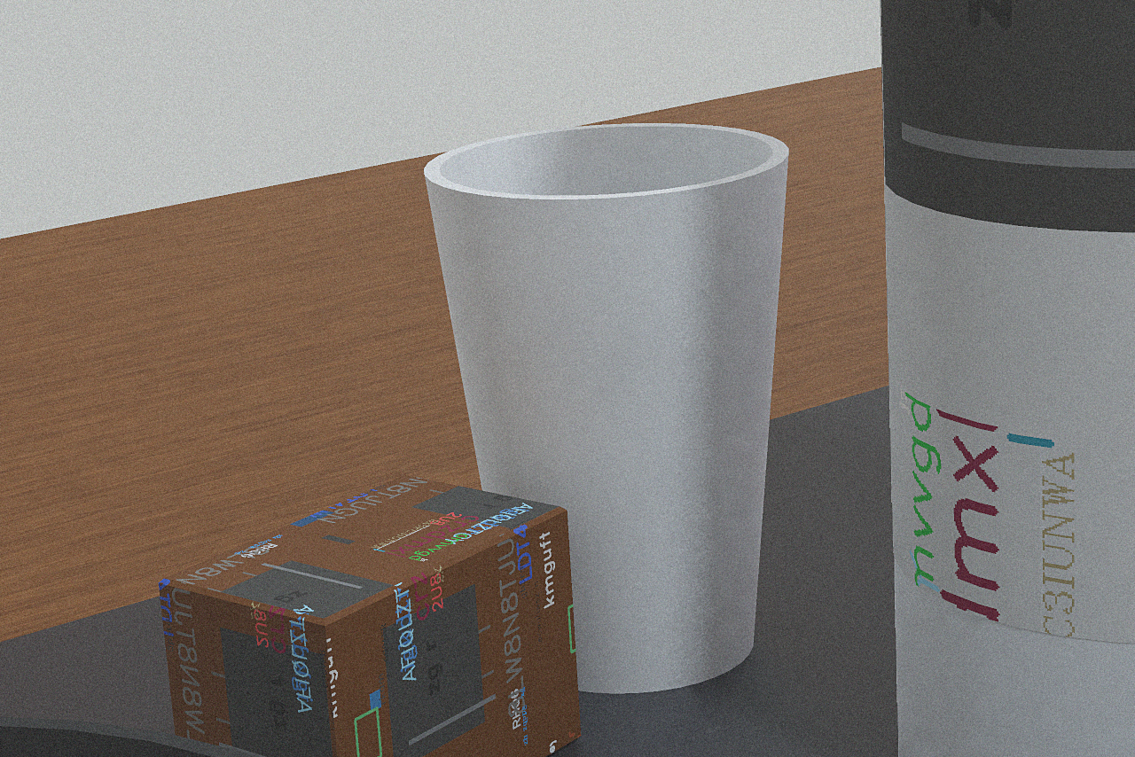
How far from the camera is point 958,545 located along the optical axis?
408 millimetres

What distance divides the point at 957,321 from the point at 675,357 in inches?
3.03

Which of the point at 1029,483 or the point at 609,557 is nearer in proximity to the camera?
the point at 1029,483

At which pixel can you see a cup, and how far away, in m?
(625,370), 0.462 m

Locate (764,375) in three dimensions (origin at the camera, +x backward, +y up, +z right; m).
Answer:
(-0.481, 0.001, 0.037)

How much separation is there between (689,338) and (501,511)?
0.046 metres

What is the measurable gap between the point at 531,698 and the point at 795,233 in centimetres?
417.6

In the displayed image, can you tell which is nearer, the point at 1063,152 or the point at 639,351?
the point at 1063,152

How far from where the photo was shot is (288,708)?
0.419 metres

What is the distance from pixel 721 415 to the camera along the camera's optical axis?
472 mm

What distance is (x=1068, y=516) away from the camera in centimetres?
39.2

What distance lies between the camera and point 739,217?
1.511ft

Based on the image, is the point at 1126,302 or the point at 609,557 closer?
the point at 1126,302

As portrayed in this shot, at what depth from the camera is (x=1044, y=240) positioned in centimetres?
38.2

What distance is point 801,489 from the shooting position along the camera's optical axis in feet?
1.947

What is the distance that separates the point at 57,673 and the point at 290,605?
11.5 centimetres

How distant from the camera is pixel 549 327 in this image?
0.461 m

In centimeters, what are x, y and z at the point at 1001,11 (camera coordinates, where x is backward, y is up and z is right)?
(-37.7, 5.4, 6.4)
